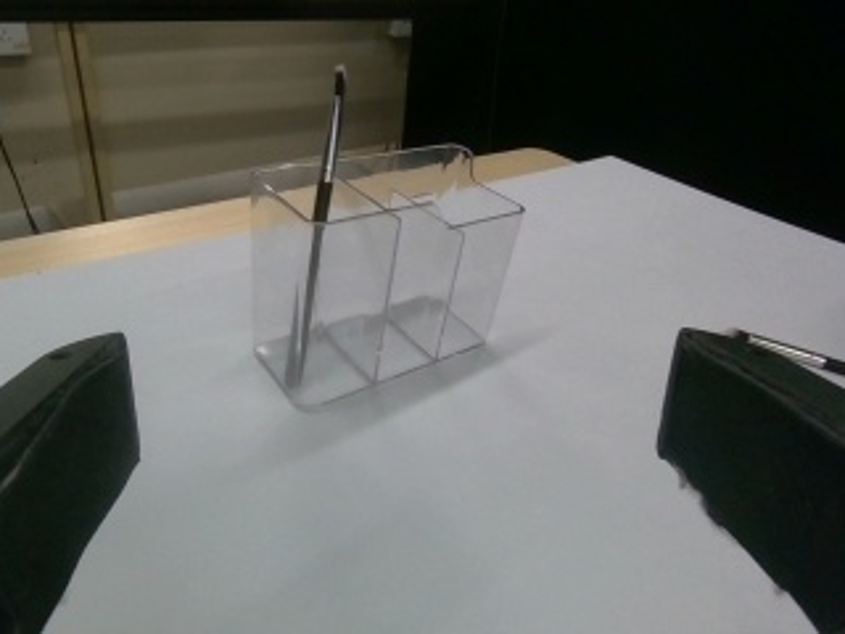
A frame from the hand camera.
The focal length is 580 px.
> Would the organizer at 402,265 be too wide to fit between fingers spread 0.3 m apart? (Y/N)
N
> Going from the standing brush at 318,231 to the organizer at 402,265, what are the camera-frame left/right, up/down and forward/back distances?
0.036 m right; 0.010 m down; 0.036 m forward
